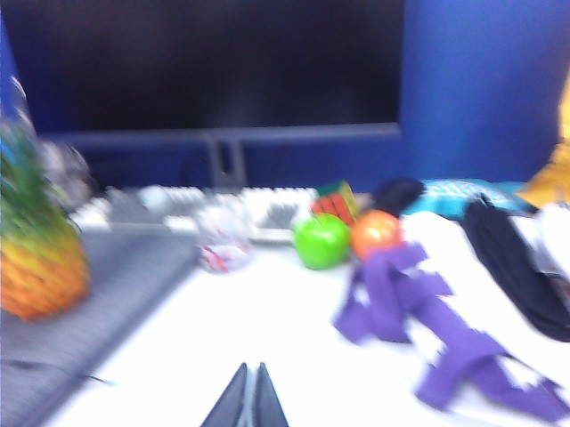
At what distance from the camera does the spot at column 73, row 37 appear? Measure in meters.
0.627 m or so.
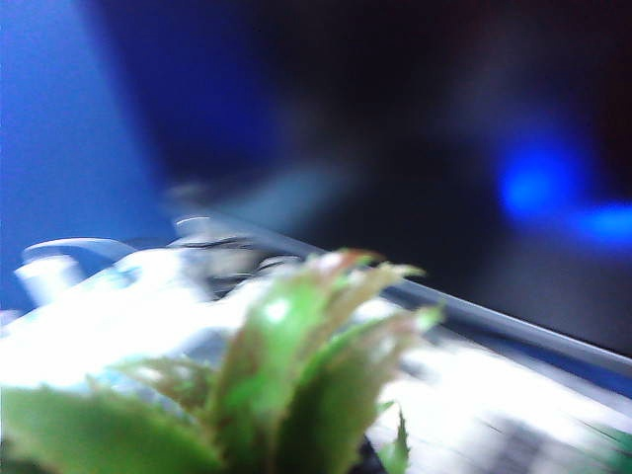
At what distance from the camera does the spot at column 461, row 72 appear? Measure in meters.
0.247 m or so.
